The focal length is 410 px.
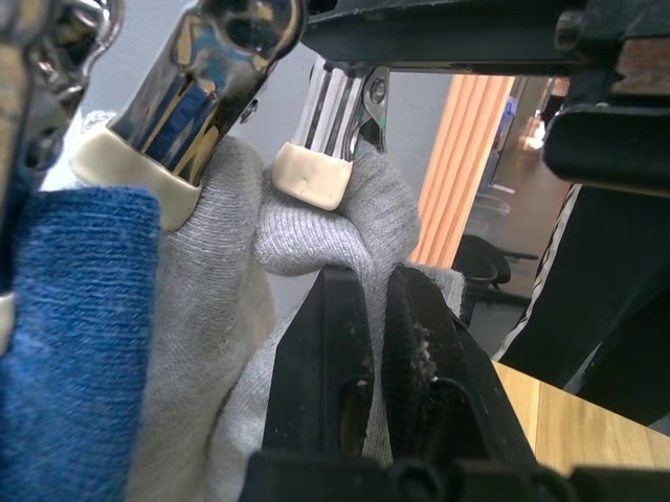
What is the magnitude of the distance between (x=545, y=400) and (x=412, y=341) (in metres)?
0.39

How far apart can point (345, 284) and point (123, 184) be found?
0.04 meters

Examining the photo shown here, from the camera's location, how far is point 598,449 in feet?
1.11

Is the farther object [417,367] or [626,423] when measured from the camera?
[626,423]

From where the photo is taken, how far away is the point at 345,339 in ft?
0.23

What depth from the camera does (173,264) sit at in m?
0.08

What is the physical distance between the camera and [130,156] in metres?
0.07

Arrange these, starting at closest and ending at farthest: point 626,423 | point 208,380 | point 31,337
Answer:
point 31,337 < point 208,380 < point 626,423

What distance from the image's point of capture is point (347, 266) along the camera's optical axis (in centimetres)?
9.3

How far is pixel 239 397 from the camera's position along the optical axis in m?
0.10

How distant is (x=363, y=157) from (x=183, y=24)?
0.05m

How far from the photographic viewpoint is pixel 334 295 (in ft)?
0.27

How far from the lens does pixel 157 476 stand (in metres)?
0.09

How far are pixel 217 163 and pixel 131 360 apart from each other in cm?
4.1

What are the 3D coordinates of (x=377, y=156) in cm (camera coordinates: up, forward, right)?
(2.2, 9.8, 1.0)

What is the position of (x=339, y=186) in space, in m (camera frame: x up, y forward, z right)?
(0.014, 0.093, 0.001)

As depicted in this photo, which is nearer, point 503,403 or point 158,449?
point 503,403

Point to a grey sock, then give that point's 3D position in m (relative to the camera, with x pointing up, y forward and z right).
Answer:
(345, 225), at (0.006, 0.096, 0.003)
